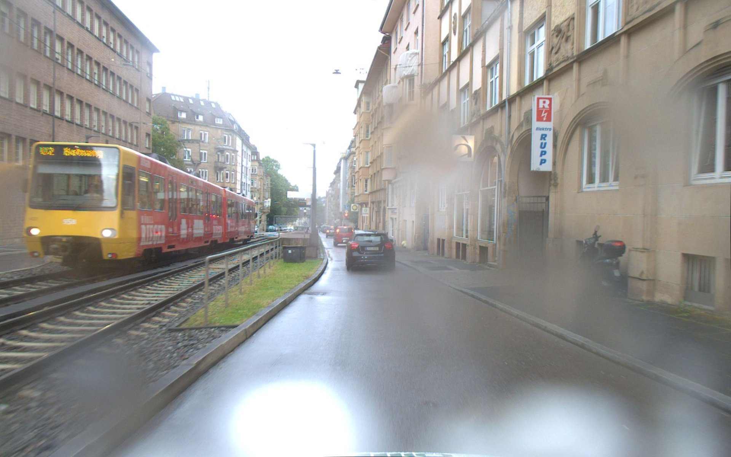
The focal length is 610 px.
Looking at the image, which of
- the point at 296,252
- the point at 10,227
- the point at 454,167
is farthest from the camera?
the point at 10,227

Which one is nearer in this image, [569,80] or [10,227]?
[569,80]

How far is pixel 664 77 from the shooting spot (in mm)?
11451

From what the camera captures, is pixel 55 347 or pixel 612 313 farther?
pixel 612 313

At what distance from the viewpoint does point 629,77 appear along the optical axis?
41.9 ft

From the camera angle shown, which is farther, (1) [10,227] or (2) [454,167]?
(1) [10,227]

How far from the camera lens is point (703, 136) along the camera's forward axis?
35.2 feet

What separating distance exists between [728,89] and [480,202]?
15.0 metres

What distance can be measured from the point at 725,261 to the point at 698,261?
3.35ft

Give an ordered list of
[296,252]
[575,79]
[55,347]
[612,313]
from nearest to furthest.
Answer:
[55,347] → [612,313] → [575,79] → [296,252]

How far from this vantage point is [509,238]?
2049cm

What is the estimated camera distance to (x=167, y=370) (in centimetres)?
614

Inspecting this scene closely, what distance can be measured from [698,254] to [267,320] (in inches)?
293

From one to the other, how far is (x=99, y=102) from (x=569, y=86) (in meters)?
40.5

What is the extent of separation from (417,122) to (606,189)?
26481mm

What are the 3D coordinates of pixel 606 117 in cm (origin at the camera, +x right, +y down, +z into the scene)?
(537, -235, 1405)

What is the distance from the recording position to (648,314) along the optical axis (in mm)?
10161

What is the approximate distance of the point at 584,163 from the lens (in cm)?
1515

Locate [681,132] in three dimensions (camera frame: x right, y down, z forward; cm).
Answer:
(553, -157, 1096)

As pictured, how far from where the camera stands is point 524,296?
1342cm

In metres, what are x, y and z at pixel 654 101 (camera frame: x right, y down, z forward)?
(5.32, -2.21, 11.57)

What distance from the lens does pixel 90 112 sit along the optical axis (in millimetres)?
45297

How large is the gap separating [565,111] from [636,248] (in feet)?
17.0
